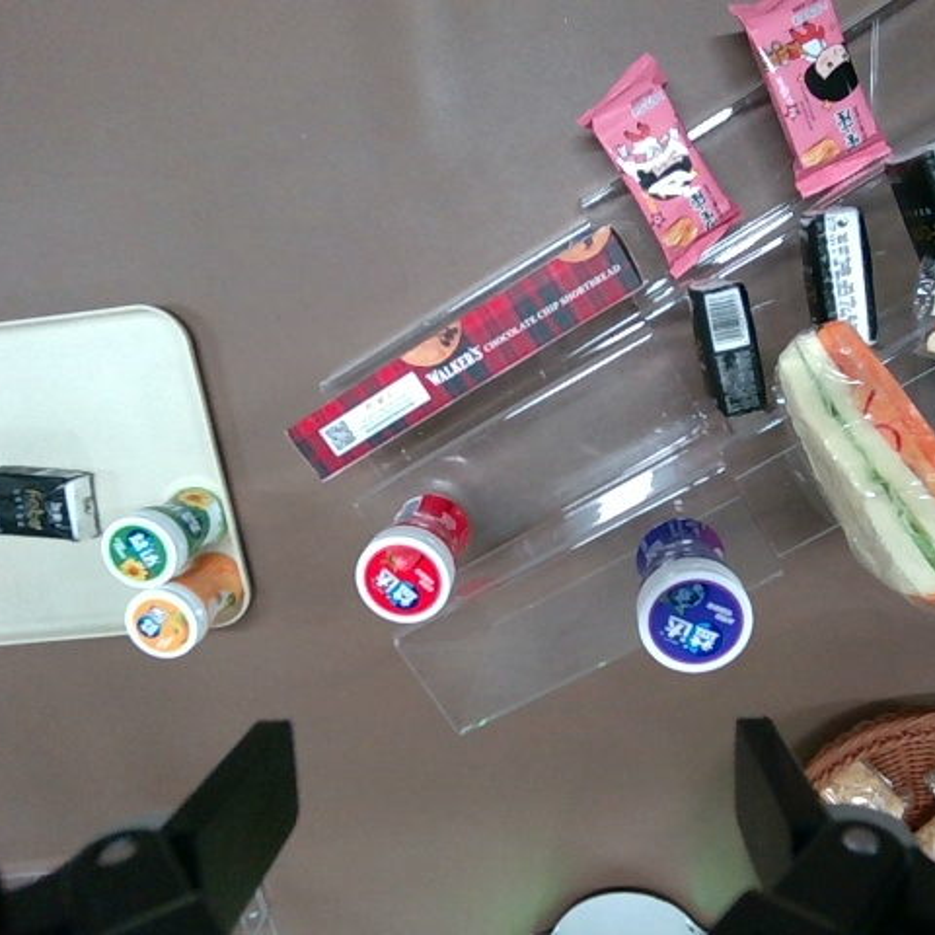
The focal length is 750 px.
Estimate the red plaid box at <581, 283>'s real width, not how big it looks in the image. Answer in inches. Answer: 1.6 in.
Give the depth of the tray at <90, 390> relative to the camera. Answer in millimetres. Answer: 584 mm.
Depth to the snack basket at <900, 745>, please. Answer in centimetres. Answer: 59.5 cm.
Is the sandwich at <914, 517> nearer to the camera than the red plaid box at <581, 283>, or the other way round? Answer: The sandwich.
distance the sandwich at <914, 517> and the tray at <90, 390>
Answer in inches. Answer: 23.3 in.
